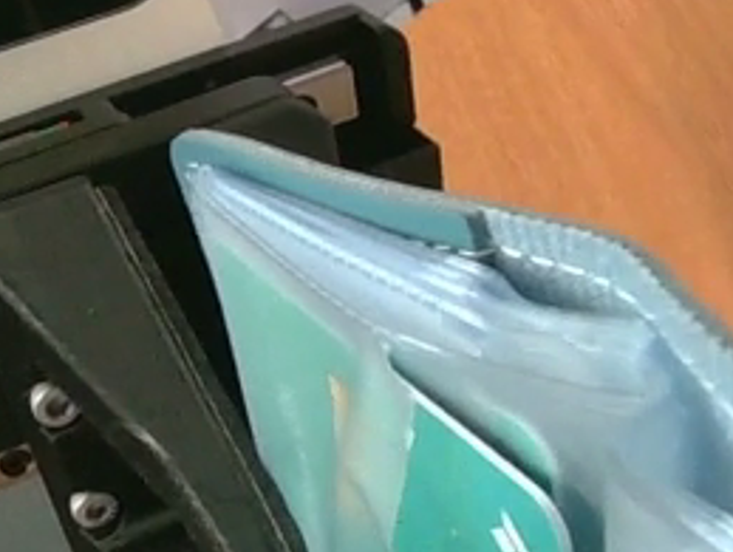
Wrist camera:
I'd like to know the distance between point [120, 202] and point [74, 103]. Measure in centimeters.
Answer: roughly 2.9 cm
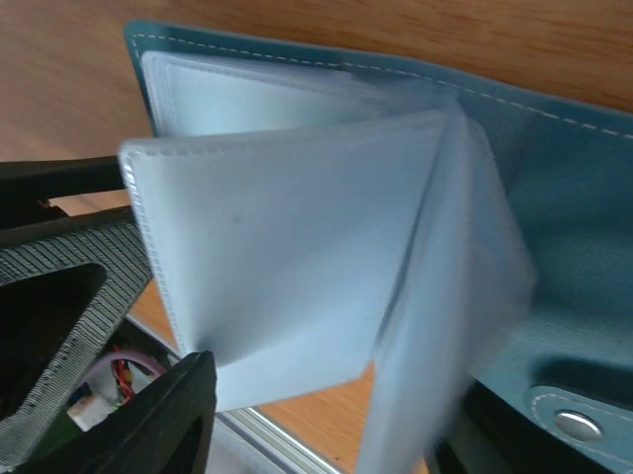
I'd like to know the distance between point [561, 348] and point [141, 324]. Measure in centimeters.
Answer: roughly 30.5 cm
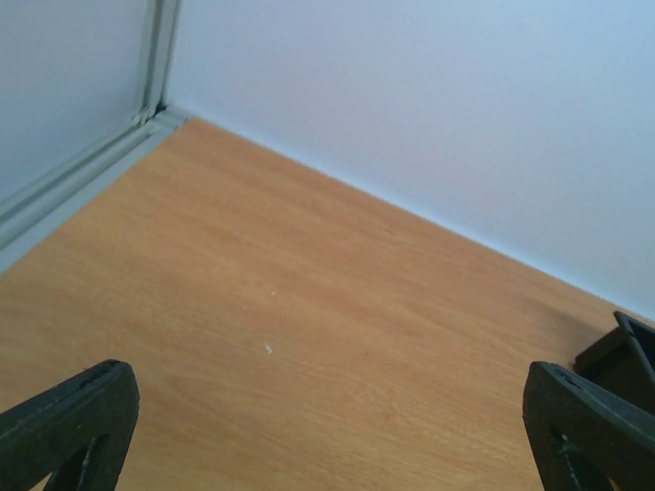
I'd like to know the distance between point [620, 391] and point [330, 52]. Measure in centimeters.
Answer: roughly 49.0 cm
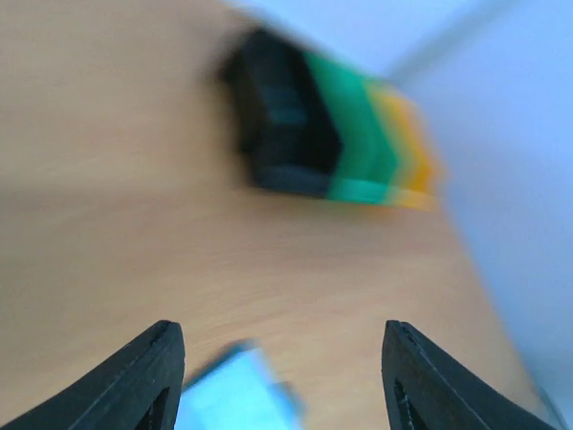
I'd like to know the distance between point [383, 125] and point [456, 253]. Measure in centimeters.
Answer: roughly 37.4 cm
